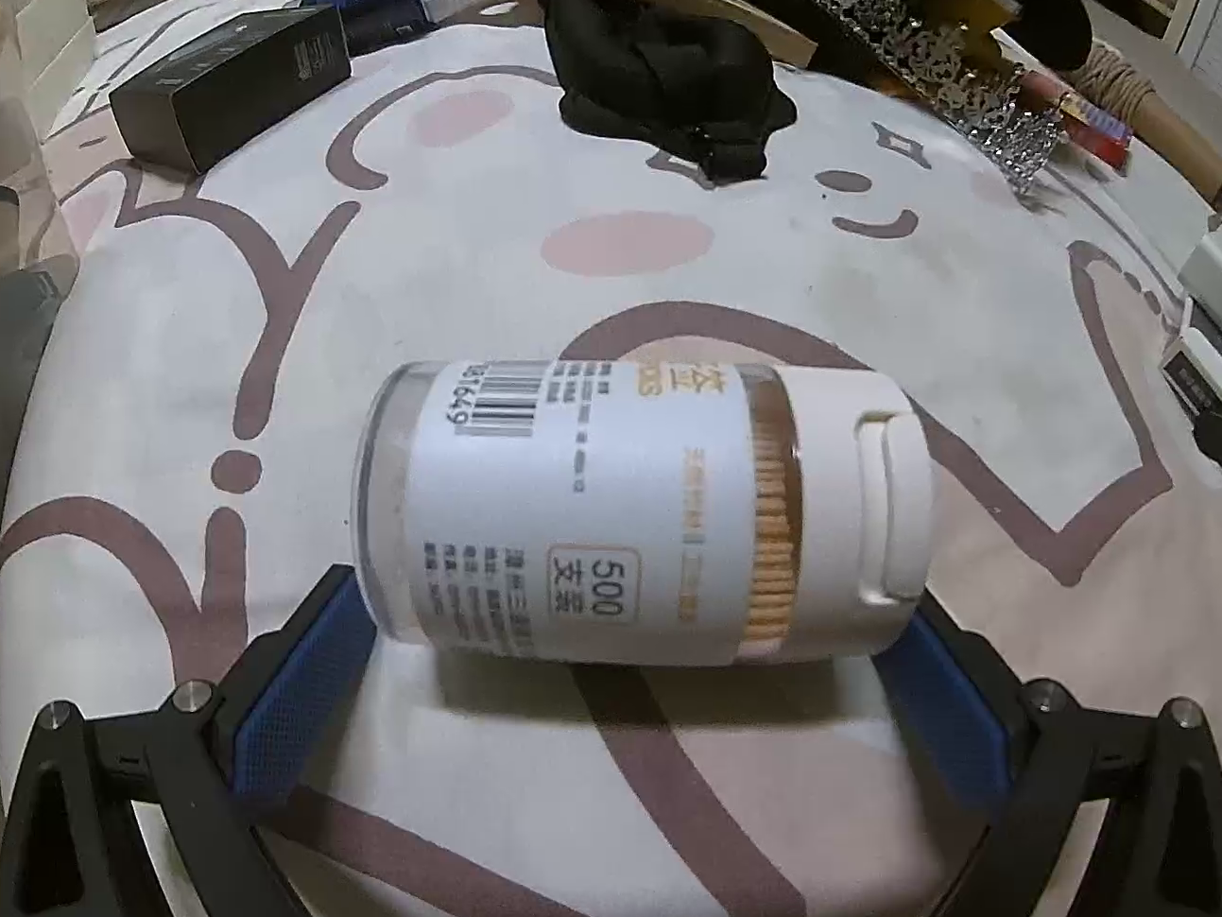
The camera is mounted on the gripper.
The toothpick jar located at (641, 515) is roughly 4.4 centimeters across.
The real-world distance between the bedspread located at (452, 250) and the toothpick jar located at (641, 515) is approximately 11.8 centimeters.
